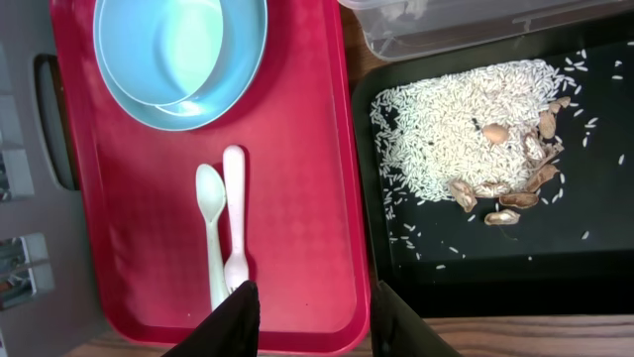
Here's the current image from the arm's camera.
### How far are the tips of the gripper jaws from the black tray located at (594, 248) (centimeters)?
25.2 cm

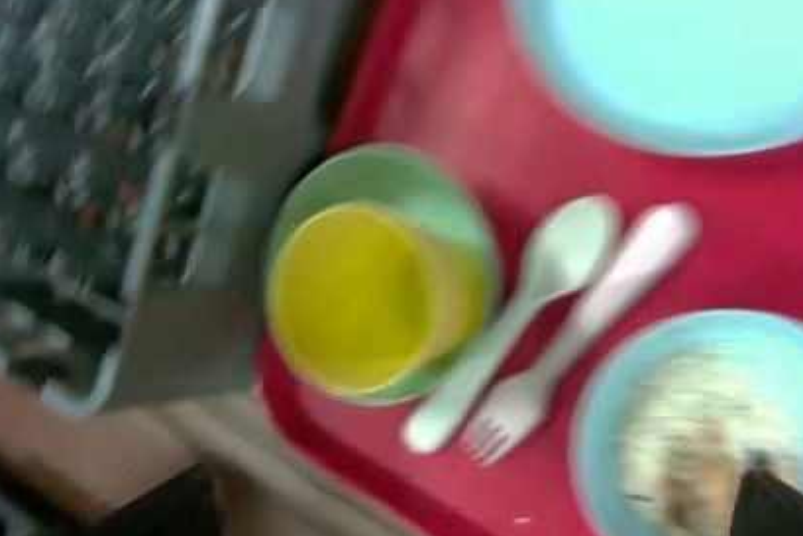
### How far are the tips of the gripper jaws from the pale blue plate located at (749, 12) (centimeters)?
26.4 cm

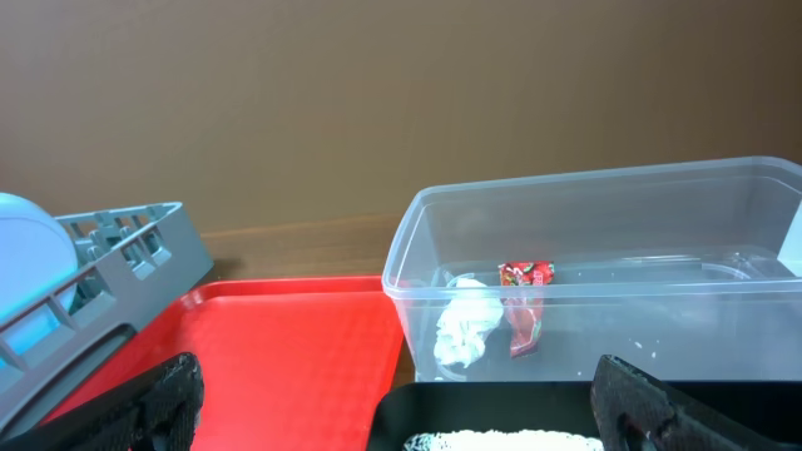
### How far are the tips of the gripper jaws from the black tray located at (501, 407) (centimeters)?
20.6 cm

